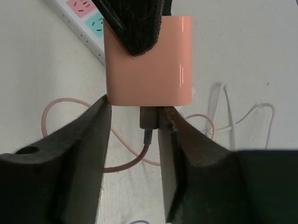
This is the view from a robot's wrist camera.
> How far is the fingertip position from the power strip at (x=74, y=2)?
My estimate: 30.9 cm.
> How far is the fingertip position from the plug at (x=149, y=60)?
My estimate: 3.8 cm.
